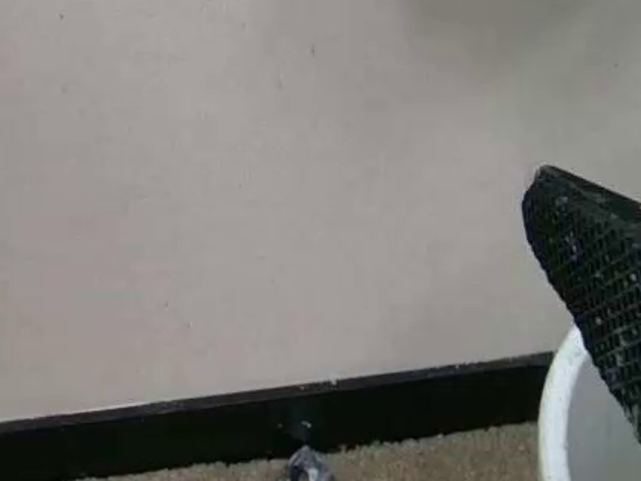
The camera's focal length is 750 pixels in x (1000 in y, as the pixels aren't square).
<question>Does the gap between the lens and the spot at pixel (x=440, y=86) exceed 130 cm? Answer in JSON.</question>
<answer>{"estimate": false}</answer>
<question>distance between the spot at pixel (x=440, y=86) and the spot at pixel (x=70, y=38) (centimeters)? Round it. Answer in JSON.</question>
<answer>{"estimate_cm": 29}</answer>
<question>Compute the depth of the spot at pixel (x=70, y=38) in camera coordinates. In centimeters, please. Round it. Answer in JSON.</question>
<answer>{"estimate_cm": 53}</answer>
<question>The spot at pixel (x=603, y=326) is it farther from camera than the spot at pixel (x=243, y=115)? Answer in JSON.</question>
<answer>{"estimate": false}</answer>
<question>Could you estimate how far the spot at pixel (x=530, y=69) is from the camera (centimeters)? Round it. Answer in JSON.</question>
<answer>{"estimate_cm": 62}</answer>
